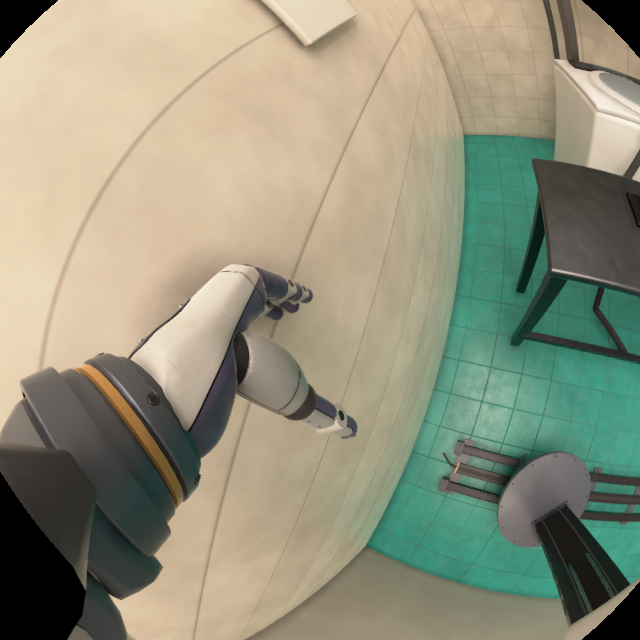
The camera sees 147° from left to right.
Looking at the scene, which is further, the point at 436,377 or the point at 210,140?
the point at 436,377

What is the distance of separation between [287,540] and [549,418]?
1275 mm

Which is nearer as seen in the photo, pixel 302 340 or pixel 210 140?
pixel 210 140

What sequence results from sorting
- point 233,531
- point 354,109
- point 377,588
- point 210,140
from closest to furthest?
1. point 210,140
2. point 233,531
3. point 354,109
4. point 377,588

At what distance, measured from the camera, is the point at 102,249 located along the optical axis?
117mm

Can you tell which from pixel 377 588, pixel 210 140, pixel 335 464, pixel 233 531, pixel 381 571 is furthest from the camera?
pixel 381 571

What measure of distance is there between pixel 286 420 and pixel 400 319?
37.3 centimetres

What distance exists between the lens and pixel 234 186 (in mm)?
188

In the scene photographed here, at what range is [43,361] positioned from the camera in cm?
8.9

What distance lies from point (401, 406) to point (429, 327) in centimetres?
30.0

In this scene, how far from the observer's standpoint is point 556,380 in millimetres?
821

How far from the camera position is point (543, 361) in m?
0.89

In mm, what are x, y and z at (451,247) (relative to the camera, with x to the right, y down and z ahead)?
(618, -341, 1025)

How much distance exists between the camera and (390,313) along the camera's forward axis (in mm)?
504

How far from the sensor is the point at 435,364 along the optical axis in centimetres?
109.4

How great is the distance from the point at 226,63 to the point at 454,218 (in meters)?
1.22

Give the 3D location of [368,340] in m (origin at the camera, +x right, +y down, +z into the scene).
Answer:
(0.087, 0.037, 0.441)

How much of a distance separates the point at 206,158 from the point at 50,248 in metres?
0.14

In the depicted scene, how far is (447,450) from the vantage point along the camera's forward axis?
104.5cm

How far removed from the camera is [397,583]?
0.71 metres

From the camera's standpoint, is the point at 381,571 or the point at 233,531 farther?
the point at 381,571

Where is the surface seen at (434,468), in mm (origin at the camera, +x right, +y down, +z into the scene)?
(598, 776, 1046)

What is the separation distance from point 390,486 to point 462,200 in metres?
1.70
